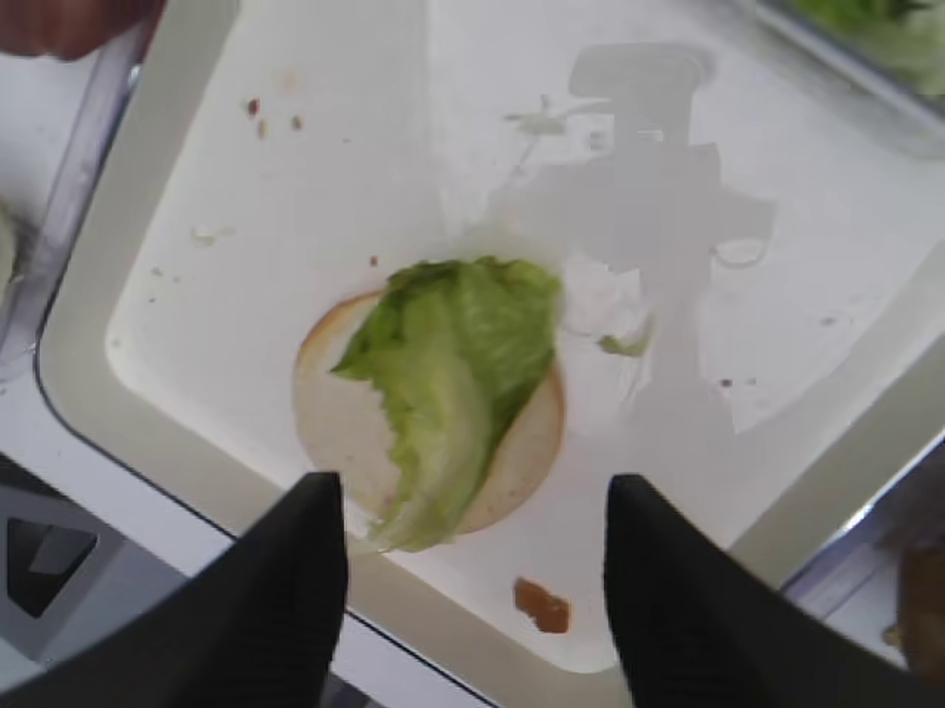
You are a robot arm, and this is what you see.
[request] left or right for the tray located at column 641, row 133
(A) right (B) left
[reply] (A)
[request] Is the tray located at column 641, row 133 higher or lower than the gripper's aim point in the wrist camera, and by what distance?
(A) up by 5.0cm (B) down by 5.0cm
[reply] (A)
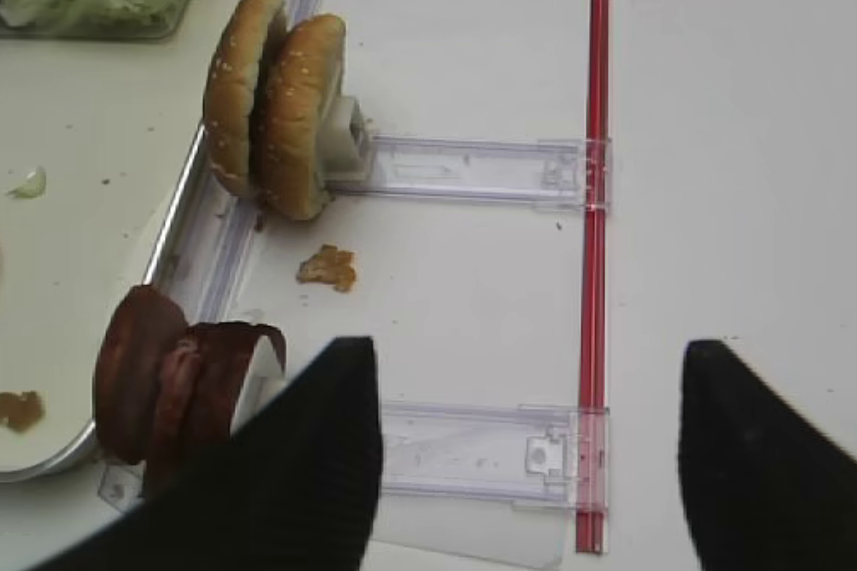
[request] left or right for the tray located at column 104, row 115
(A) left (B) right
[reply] (A)
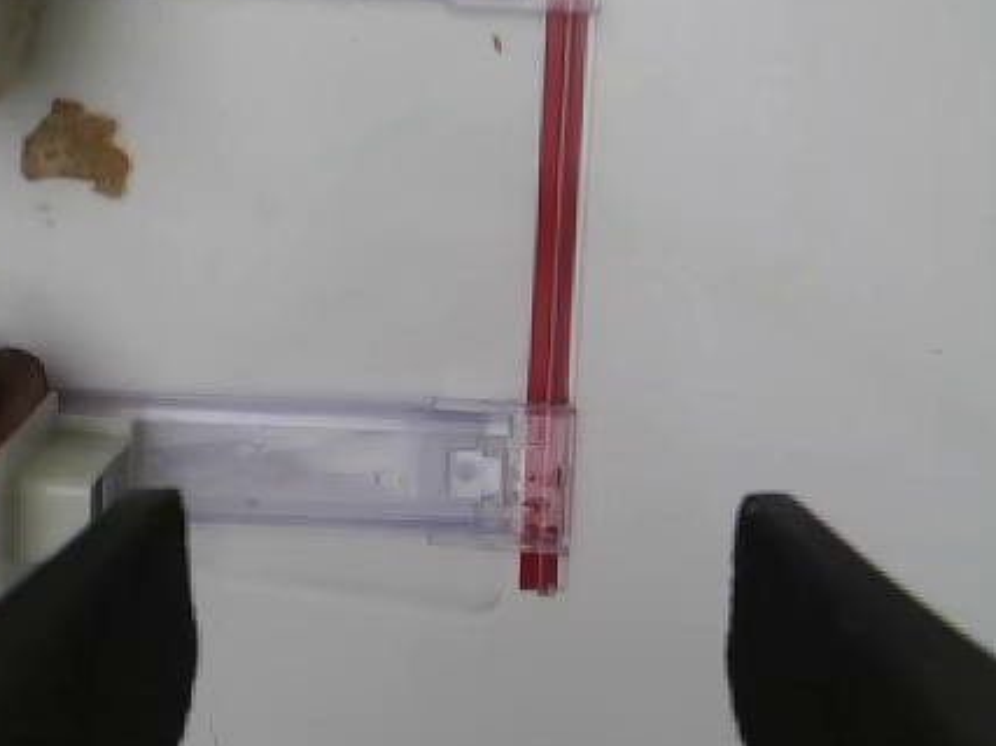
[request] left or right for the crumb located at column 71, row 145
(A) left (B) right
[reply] (A)
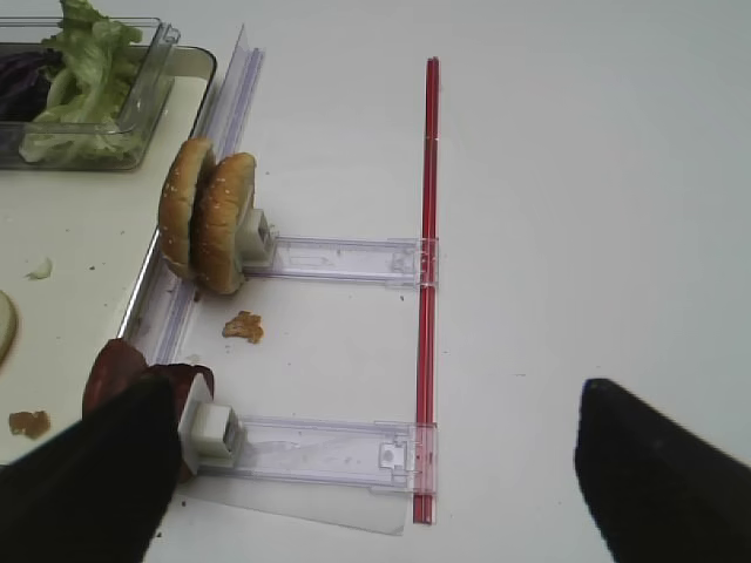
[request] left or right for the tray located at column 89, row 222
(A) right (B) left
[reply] (B)
